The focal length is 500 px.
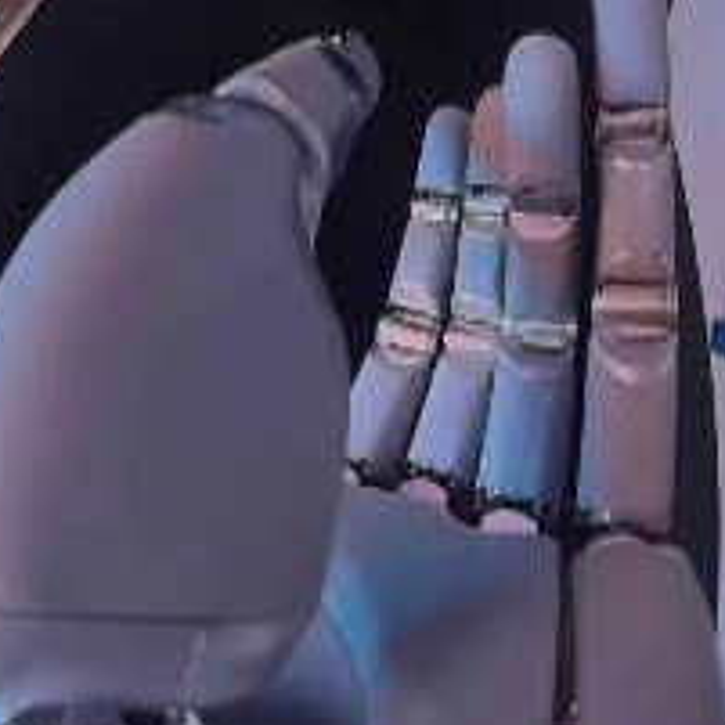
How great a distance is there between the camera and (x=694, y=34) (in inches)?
10.16

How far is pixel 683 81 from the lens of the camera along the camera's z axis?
284mm

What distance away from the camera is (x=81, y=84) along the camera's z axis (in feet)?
3.05

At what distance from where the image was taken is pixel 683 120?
0.29 metres

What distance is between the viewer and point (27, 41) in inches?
39.53

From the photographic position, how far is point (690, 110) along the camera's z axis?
27.6cm

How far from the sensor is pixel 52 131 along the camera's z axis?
906 millimetres

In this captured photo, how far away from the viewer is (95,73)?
0.93 metres

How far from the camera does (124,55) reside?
0.93 meters
